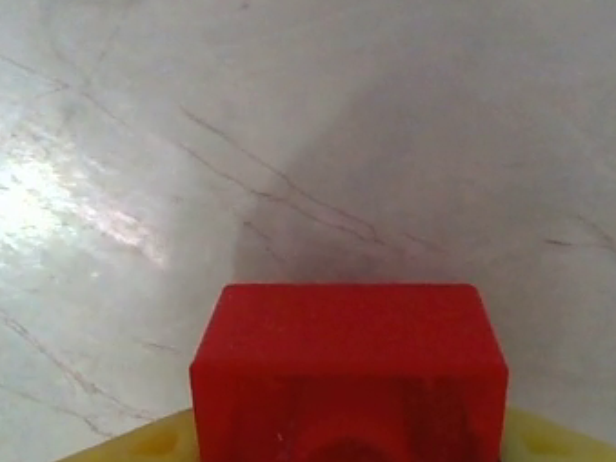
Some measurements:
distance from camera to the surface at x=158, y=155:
95 millimeters
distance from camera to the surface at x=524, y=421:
85 millimeters
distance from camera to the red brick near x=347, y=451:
71 millimeters
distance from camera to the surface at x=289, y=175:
94 millimeters
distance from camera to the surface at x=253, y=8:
87 millimeters
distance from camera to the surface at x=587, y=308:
98 millimeters
